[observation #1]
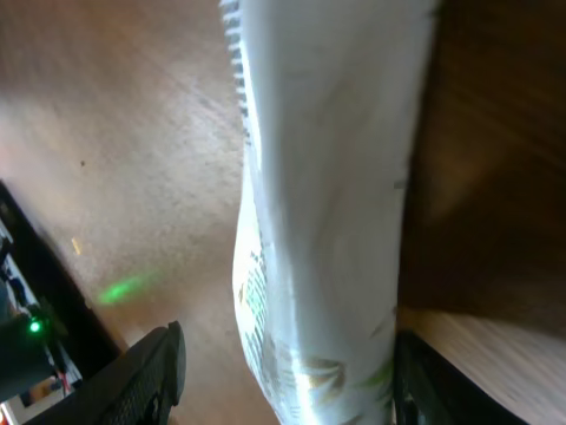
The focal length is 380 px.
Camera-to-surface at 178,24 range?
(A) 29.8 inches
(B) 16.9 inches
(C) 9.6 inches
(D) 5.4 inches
(D)
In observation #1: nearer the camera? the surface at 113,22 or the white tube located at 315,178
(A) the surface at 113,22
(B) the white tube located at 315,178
(B)
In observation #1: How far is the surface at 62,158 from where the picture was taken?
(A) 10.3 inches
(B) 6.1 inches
(A)
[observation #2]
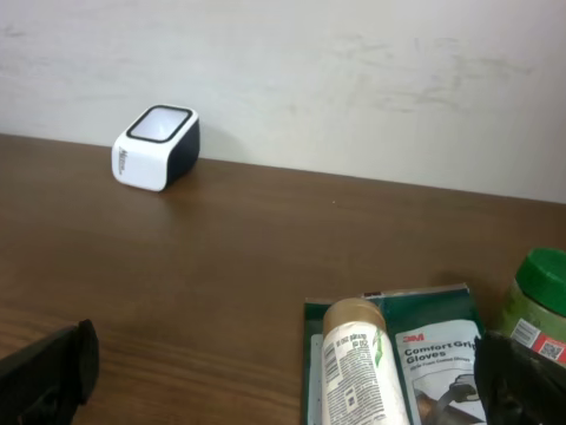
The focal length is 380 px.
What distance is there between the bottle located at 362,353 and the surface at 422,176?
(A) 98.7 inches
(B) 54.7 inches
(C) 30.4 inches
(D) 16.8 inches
(D)
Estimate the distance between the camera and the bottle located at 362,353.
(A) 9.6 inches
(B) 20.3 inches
(A)
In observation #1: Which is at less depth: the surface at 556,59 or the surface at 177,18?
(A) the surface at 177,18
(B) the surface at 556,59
(B)
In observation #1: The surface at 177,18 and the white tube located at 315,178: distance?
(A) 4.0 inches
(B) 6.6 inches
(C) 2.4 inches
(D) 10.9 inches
(A)
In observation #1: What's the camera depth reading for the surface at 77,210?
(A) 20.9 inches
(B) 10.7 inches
(B)
